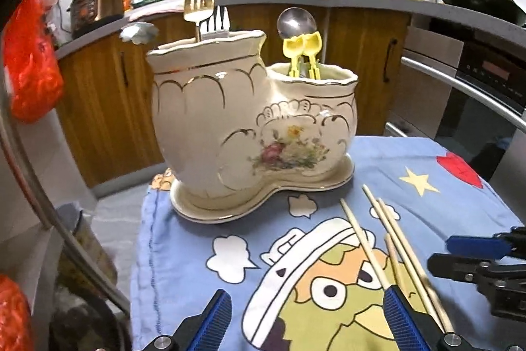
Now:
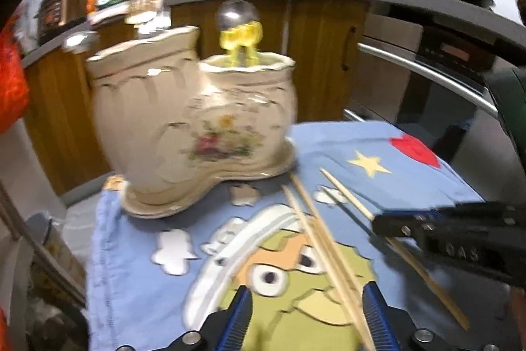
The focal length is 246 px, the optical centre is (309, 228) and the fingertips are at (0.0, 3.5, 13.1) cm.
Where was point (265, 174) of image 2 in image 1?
[324, 187]
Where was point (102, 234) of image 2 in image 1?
[150, 235]
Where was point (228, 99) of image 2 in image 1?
[296, 109]
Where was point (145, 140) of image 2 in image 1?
[210, 143]
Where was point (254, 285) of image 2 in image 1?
[314, 298]
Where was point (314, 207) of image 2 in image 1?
[371, 223]
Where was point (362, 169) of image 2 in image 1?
[413, 186]
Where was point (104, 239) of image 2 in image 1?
[152, 240]
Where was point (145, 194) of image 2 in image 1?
[203, 198]
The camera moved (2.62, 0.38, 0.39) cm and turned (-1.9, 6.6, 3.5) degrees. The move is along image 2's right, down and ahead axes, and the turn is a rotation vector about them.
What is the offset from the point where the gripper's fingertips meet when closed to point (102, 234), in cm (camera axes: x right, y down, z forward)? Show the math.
Same point in image 1: (150, 235)
Lens distortion: too large to triangulate
Depth ≈ 16.2 cm
Right of the camera ≈ -18.5 cm
Down from the camera ≈ 0.5 cm
Offset = (right, down, depth) − fingertips = (-18.5, 0.5, 16.2) − (0.0, 3.5, 13.1) = (-18.5, -3.0, 3.1) cm
Between the fingers? no
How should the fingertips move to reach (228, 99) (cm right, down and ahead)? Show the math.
Same point in image 1: (296, 109)
Lens distortion: too large to triangulate
Depth ≈ 15.6 cm
Right of the camera ≈ -6.0 cm
Down from the camera ≈ -9.6 cm
Offset = (right, down, depth) − fingertips = (-6.0, -9.6, 15.6) − (0.0, 3.5, 13.1) = (-6.0, -13.1, 2.5) cm
Between the fingers? no
